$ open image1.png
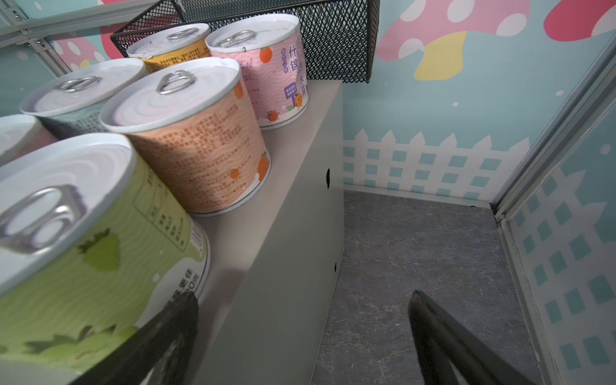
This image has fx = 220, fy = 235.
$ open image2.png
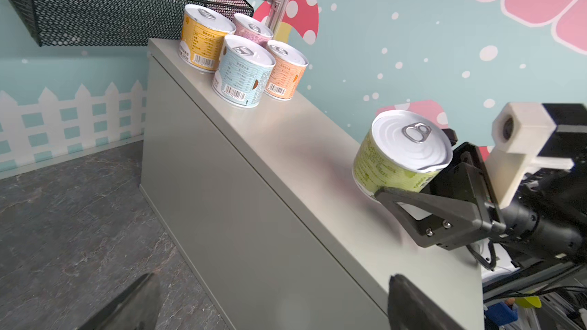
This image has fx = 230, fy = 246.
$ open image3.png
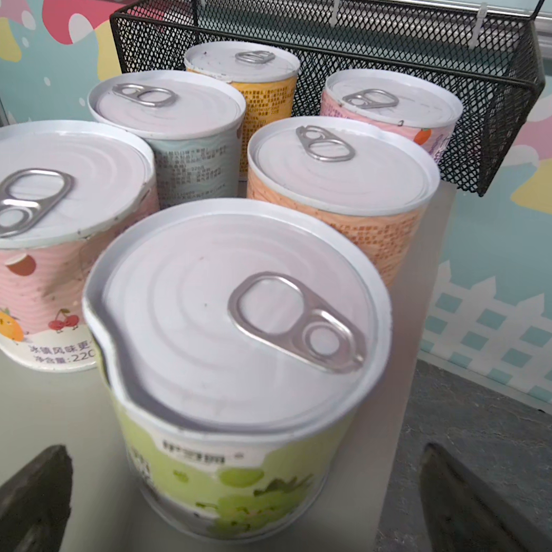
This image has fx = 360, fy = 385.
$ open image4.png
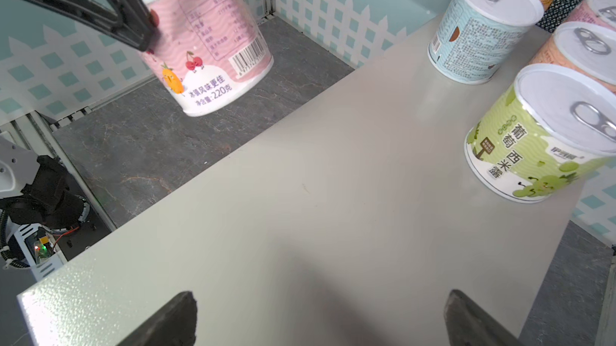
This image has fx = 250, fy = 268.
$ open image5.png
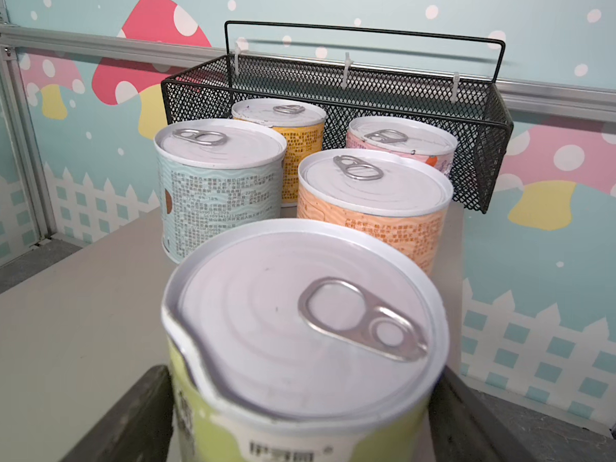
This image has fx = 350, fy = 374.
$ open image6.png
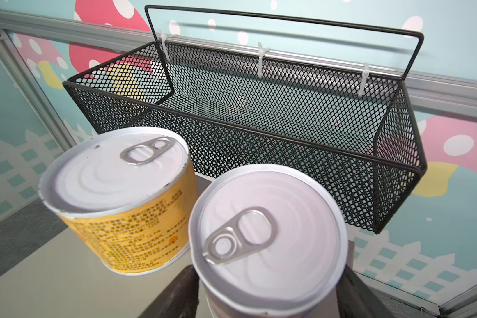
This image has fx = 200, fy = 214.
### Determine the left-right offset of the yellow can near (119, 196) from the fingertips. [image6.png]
left by 7.5 centimeters

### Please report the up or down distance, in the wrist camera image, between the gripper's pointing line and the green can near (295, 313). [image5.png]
up by 2.1 centimeters

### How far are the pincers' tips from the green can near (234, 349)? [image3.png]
about 3.7 centimeters

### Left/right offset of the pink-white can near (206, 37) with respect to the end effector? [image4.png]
left by 6.2 centimeters

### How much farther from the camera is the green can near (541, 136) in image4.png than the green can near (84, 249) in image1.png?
9.6 centimeters

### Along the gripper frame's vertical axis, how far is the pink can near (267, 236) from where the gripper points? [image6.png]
up by 2.0 centimeters

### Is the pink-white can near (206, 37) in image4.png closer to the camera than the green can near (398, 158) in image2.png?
yes

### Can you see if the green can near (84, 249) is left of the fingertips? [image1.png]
yes

